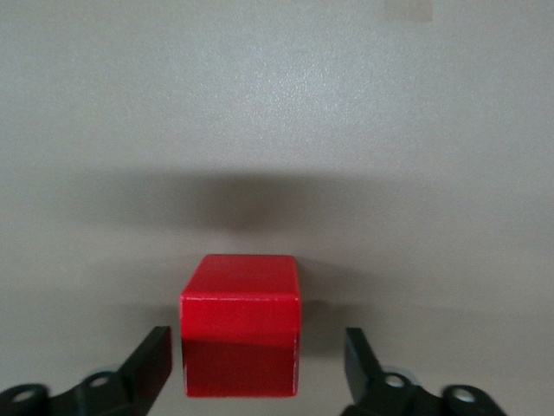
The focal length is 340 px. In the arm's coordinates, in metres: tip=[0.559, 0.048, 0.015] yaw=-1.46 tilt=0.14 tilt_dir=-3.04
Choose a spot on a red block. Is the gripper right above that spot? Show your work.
Red block: at (241, 338)
Spot straight below the gripper: (258, 338)
Offset right in the image ≈ -0.005 m
Offset up in the image ≈ 0.015 m
Image right, in the arm's axes = (cos(yaw), sin(yaw)) = (cos(-1.46), sin(-1.46)) = (0.111, -0.994)
Image up, in the arm's axes = (-sin(yaw), cos(yaw)) = (0.994, 0.111)
Move = offset right * image right + offset up * image up = -0.005 * (0.111, -0.994) + 0.015 * (0.994, 0.111) = (0.014, 0.007) m
Goal = tip + move = (0.559, 0.048) + (0.014, 0.007) = (0.573, 0.055) m
Length of the move = sqrt(0.014^2 + 0.007^2) = 0.016 m
Lined up (within 0.02 m)? 0.016 < 0.02, so yes
